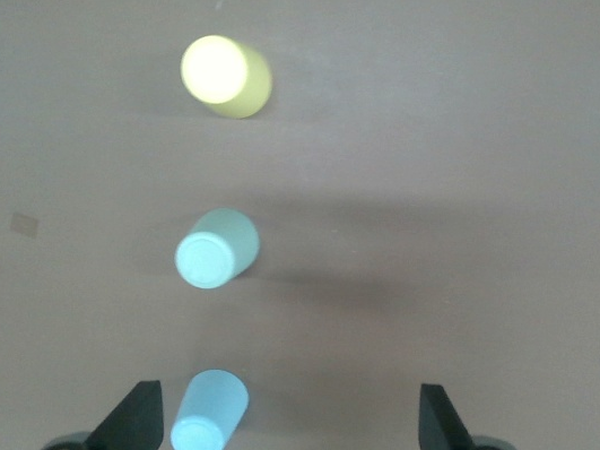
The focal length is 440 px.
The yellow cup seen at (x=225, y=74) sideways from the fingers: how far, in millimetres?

71 to the left

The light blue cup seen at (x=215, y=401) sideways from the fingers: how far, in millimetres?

107 to the left

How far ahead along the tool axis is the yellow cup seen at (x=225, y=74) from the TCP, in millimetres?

226

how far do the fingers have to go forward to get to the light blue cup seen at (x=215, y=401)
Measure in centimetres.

30.1

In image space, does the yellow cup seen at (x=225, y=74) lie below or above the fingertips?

above

